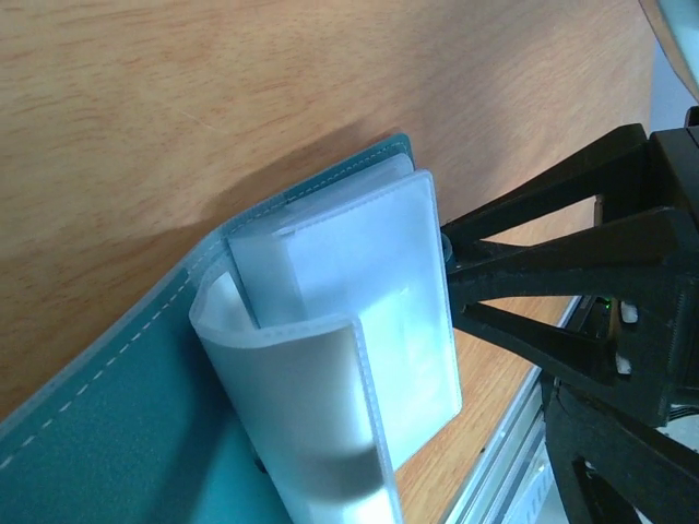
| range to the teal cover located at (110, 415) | 85 mm. |
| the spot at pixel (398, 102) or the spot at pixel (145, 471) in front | The spot at pixel (145, 471). |
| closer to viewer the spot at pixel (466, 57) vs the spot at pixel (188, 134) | The spot at pixel (188, 134). |
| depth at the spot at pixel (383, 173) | 127 mm. |
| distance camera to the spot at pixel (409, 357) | 129 mm. |
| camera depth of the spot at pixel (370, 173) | 131 mm. |
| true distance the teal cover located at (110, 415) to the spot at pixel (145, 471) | 19 mm. |
